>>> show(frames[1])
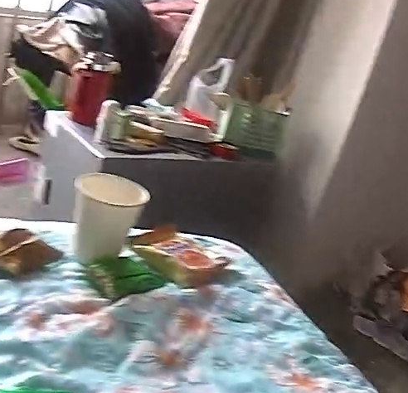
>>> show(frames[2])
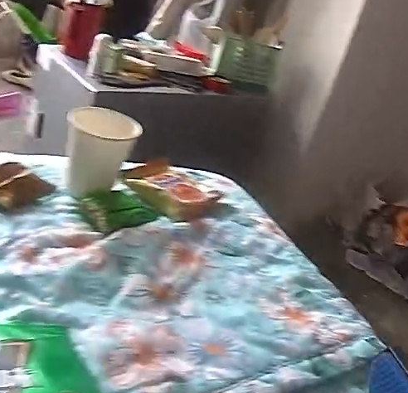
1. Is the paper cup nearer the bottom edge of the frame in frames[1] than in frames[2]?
yes
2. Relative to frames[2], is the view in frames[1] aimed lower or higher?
higher
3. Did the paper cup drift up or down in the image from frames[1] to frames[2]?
up
